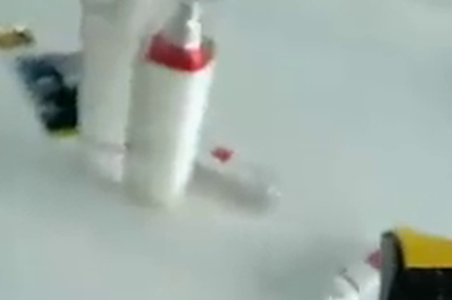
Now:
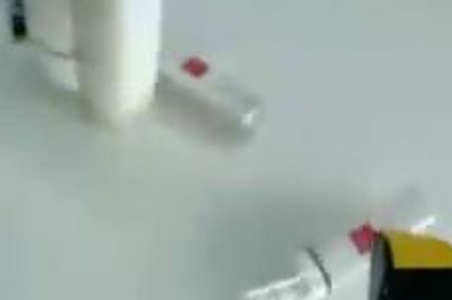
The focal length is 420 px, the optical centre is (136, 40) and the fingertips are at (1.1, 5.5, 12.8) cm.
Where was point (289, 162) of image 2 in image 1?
[306, 220]
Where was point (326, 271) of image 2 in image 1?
[357, 285]
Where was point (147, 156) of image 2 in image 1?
[190, 225]
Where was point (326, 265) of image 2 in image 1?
[357, 281]
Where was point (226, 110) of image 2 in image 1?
[254, 185]
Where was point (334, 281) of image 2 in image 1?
[362, 289]
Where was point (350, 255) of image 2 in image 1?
[372, 272]
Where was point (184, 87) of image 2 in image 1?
[214, 170]
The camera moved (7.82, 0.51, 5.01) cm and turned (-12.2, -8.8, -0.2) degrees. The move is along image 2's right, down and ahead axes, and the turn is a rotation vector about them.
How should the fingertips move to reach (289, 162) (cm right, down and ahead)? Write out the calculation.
Match in image 1: (306, 220)
Lens distortion: too large to triangulate
Depth ≈ 23.9 cm
Right of the camera ≈ 9.4 cm
Down from the camera ≈ 7.6 cm
Offset = (right, down, depth) - fingertips = (9.4, 7.6, 23.9) - (1.1, 5.5, 12.8) = (8.3, 2.1, 11.1) cm
Between the fingers? no
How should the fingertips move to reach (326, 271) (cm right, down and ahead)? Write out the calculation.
Match in image 1: (357, 285)
Lens distortion: too large to triangulate
Depth ≈ 15.7 cm
Right of the camera ≈ 8.7 cm
Down from the camera ≈ 10.6 cm
Offset = (right, down, depth) - fingertips = (8.7, 10.6, 15.7) - (1.1, 5.5, 12.8) = (7.6, 5.1, 2.9) cm
Between the fingers? no
